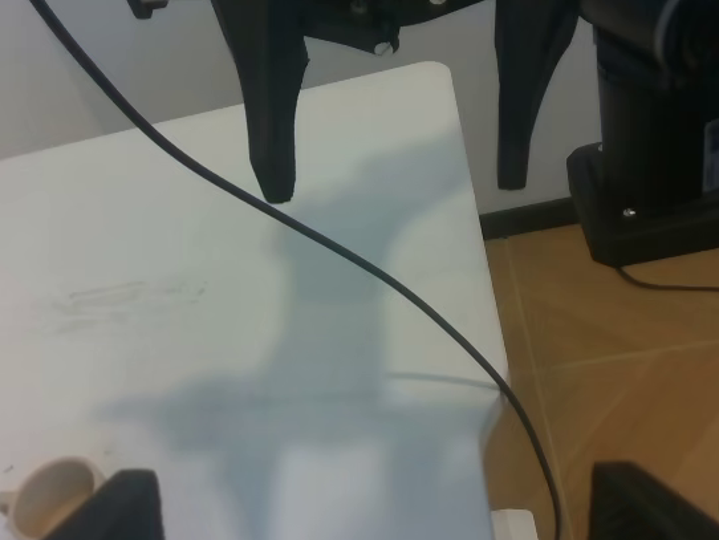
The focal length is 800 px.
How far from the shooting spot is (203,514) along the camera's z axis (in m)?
0.44

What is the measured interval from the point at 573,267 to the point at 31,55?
102.3 centimetres

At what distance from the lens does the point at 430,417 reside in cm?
45.0

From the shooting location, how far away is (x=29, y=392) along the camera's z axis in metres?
0.54

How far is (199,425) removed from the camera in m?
0.48

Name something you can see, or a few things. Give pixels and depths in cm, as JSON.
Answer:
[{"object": "brown floor", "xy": [605, 308], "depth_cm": 146.1}]

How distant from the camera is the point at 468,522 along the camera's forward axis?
403mm

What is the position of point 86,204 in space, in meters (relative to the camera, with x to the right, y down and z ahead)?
(-0.229, -0.055, 0.675)

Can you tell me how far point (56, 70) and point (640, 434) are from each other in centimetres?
98.9

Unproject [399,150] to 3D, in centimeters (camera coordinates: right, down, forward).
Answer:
(3.1, -9.2, 62.1)

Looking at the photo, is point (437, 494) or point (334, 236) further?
point (334, 236)

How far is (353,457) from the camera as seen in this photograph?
44.3cm

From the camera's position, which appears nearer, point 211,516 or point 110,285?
point 211,516

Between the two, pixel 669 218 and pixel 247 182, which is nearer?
pixel 669 218

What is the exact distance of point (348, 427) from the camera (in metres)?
0.46

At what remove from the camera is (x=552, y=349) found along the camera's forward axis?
1.43m

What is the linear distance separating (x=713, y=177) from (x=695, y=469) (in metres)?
0.91

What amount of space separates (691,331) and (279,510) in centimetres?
113.1
